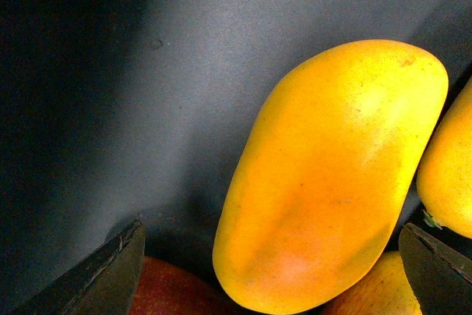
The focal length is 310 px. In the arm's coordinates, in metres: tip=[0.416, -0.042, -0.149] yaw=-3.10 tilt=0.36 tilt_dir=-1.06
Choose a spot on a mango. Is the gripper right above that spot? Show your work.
Mango: at (331, 175)
Where the gripper would land: (270, 232)
Error right in the picture ≈ 0.018 m
Error up in the picture ≈ 0.019 m
Picture right, in the arm's axes = (cos(yaw), sin(yaw)) = (cos(-3.10), sin(-3.10)) = (-0.999, -0.042)
Picture up, in the arm's axes = (-sin(yaw), cos(yaw)) = (0.042, -0.999)
Move = error right * picture right + error up * picture up = 0.018 * (-0.999, -0.042) + 0.019 * (0.042, -0.999) = (-0.017, -0.020) m
New position = tip + move = (0.416, -0.042) + (-0.017, -0.020) = (0.399, -0.062) m
Length of the move = sqrt((-0.017)^2 + (-0.020)^2) = 0.026 m
Lined up (within 0.02 m)? 0.026 >= 0.02, so no
